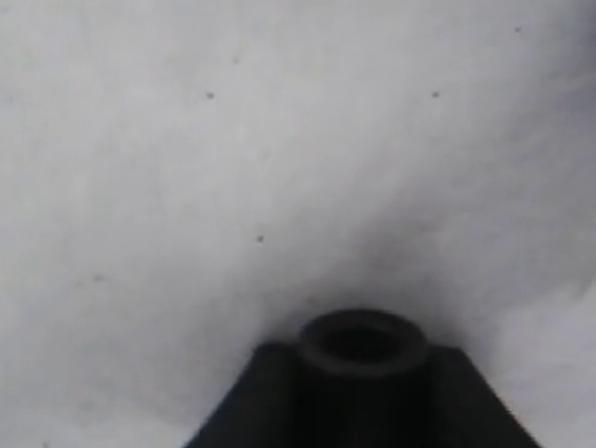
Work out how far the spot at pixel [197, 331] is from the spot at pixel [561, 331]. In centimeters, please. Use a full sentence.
The distance of the spot at pixel [197, 331] from the spot at pixel [561, 331] is about 6 centimetres.
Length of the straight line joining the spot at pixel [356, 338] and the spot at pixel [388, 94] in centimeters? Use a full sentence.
The distance from the spot at pixel [356, 338] to the spot at pixel [388, 94] is 3 centimetres.
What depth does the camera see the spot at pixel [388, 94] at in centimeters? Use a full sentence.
The camera sees the spot at pixel [388, 94] at a depth of 11 centimetres.
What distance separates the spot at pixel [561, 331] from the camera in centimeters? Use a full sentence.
The z-distance from the camera to the spot at pixel [561, 331] is 12 centimetres.
